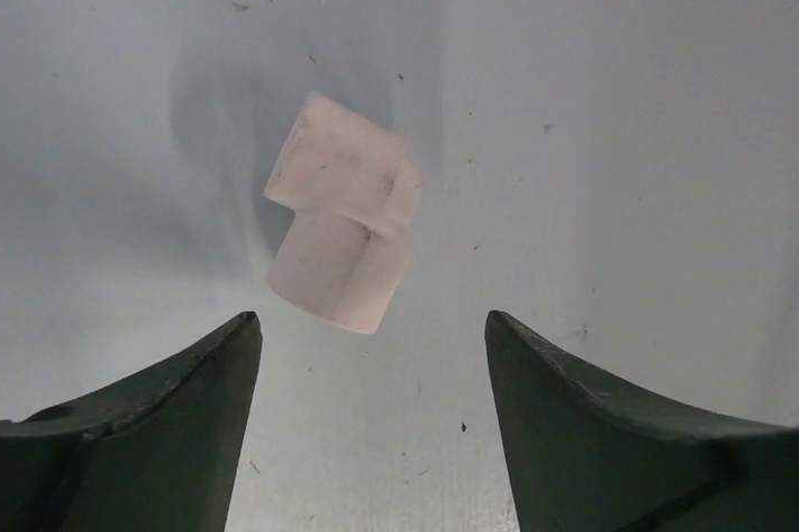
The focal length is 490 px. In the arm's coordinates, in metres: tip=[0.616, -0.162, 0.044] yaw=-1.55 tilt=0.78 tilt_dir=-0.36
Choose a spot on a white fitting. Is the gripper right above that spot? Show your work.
White fitting: at (345, 177)
Going straight down, the gripper lands at: (372, 320)
Offset right in the image ≈ -0.010 m
Offset up in the image ≈ 0.043 m
Image right, in the arm's axes = (cos(yaw), sin(yaw)) = (cos(-1.55), sin(-1.55)) = (0.021, -1.000)
Image up, in the arm's axes = (-sin(yaw), cos(yaw)) = (1.000, 0.021)
Move = offset right · image right + offset up · image up = -0.010 · (0.021, -1.000) + 0.043 · (1.000, 0.021) = (0.043, 0.011) m
Goal = tip + move = (0.616, -0.162) + (0.043, 0.011) = (0.659, -0.151) m
Length of the move = √(0.043² + 0.011²) = 0.044 m
Lined up (within 0.02 m)? 0.044 ≥ 0.02, so no
